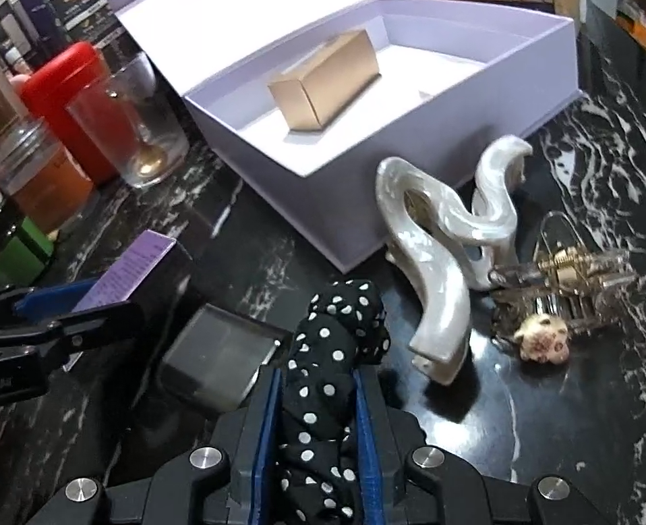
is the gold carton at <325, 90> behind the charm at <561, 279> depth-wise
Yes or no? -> Yes.
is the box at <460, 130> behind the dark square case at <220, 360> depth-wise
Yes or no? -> Yes.
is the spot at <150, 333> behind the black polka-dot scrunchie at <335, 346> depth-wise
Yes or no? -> Yes.
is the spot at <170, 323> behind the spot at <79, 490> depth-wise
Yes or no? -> Yes.
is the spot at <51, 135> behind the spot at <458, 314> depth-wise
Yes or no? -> Yes.
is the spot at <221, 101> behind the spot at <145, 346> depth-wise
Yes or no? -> Yes.
